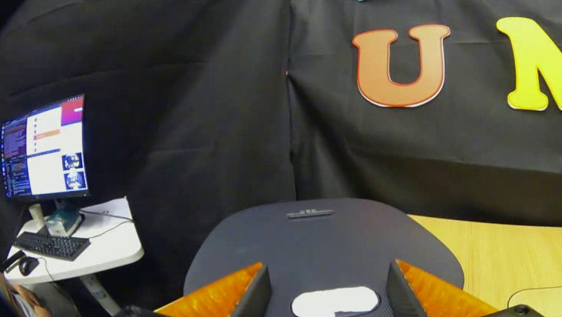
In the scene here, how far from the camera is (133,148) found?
0.766 metres

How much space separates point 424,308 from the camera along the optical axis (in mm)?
76

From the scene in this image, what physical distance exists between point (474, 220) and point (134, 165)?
1112 millimetres

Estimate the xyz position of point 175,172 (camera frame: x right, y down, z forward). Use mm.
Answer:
(-392, 53, 837)

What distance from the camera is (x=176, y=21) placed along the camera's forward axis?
695 mm

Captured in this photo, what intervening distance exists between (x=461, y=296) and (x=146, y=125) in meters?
0.925

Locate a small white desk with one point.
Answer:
[111,251]

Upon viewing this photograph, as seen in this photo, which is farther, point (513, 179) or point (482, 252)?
point (513, 179)

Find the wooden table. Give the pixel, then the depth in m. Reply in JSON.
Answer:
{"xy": [523, 258], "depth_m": 0.260}

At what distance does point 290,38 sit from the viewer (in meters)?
0.881

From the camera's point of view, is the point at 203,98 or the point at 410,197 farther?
the point at 203,98

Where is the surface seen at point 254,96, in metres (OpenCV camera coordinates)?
(-0.105, -0.258, 0.878)

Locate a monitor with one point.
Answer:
(44, 148)

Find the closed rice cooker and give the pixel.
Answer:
(322, 258)

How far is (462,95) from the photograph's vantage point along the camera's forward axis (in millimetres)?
460

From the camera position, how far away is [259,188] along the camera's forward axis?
0.920 metres

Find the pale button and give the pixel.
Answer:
[335,302]

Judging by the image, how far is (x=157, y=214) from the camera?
82.6cm

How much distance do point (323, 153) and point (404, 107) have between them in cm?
33.3

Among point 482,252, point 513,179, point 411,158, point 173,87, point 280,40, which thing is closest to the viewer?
point 482,252

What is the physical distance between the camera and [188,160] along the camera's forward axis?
2.771ft

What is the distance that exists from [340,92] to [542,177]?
655 millimetres
